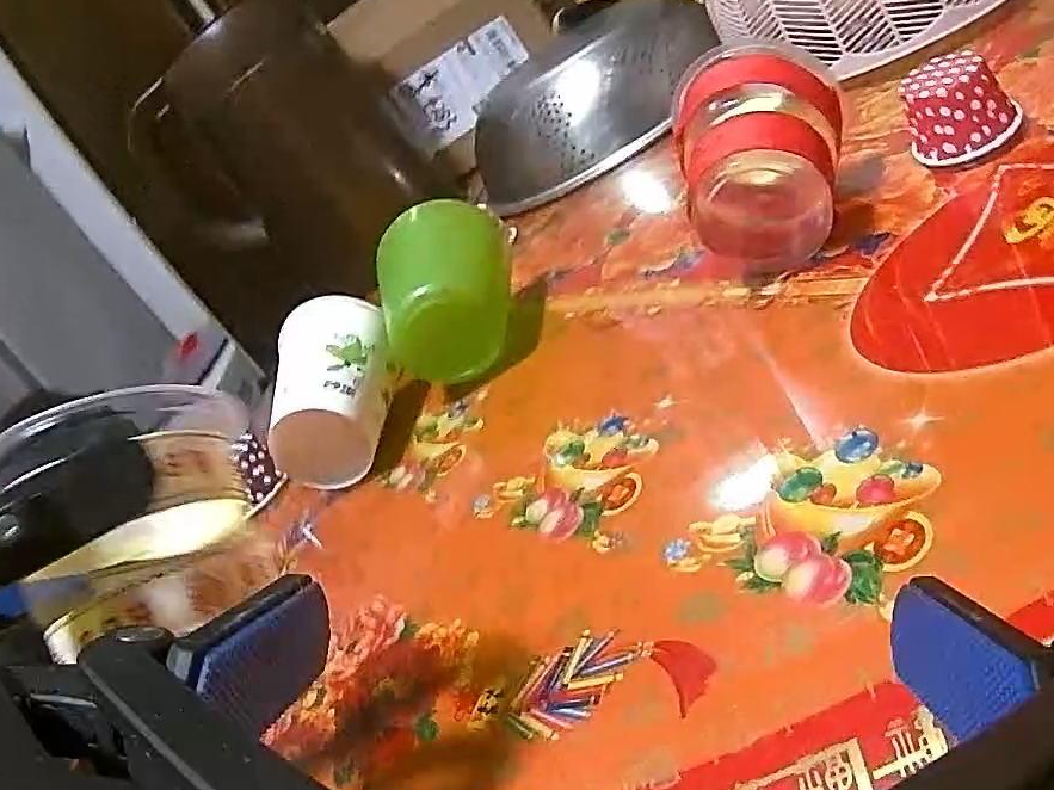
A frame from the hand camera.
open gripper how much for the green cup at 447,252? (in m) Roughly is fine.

0.06 meters

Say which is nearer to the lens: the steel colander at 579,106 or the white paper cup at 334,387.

the white paper cup

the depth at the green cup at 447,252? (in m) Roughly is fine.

0.41 meters

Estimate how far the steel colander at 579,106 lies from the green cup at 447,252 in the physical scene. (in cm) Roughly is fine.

21 centimeters

